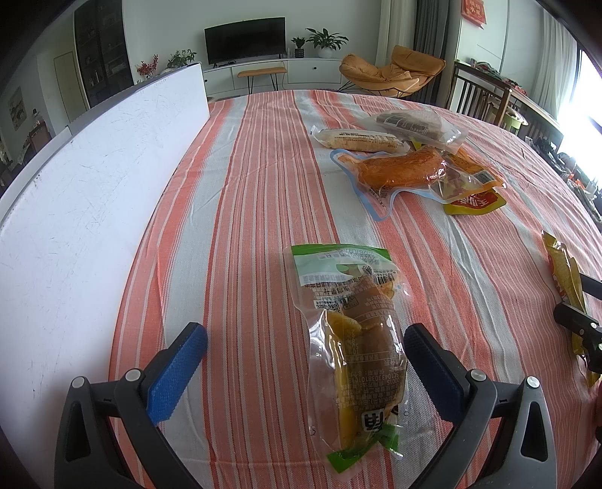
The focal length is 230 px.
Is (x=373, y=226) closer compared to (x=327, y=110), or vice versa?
(x=373, y=226)

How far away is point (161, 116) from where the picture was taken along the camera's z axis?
155 mm

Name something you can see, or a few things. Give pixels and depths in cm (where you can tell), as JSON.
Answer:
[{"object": "orange lounge chair", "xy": [391, 73], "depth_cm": 118.1}, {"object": "white board", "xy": [83, 181]}, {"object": "yellow pack", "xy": [564, 275]}]

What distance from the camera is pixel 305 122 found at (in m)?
0.258

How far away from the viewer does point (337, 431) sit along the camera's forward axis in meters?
0.081

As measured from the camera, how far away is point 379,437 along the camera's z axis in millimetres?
67

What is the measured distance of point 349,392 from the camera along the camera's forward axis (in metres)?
0.077

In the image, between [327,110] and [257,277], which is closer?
[257,277]

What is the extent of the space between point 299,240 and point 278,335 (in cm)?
6.0

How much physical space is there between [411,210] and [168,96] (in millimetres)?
252

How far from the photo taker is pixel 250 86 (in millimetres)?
1840

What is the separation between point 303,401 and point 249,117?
0.334 m

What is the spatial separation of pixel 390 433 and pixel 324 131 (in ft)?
0.819

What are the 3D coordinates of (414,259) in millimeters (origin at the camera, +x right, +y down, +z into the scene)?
(70, 0, 135)

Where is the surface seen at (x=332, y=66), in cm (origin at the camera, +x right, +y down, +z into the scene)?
(29.2, -197.4, 174.7)

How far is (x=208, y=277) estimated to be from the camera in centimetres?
12.7

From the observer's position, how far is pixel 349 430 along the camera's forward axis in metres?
0.070

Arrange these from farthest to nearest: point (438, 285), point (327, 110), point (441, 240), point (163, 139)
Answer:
point (327, 110), point (163, 139), point (441, 240), point (438, 285)
